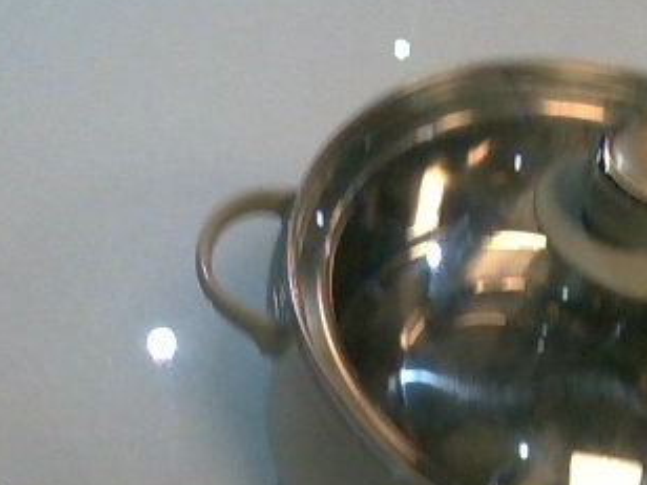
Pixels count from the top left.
The distance between the lens and the spot at pixel (171, 427) is 416 millimeters.
When the spot at pixel (576, 166) and the spot at pixel (61, 479) are compared by distance to the camera, the closer is the spot at pixel (576, 166).
In this image, the depth of the spot at pixel (30, 462) is roughly 399 millimeters.
The distance separating the spot at pixel (364, 227) and the spot at pixel (30, 462) is roughly 206 millimeters.
Looking through the camera, the spot at pixel (364, 227) is about 342 millimeters away.
Relative to the camera, the spot at pixel (314, 196) sits at a depth of 339 millimeters.
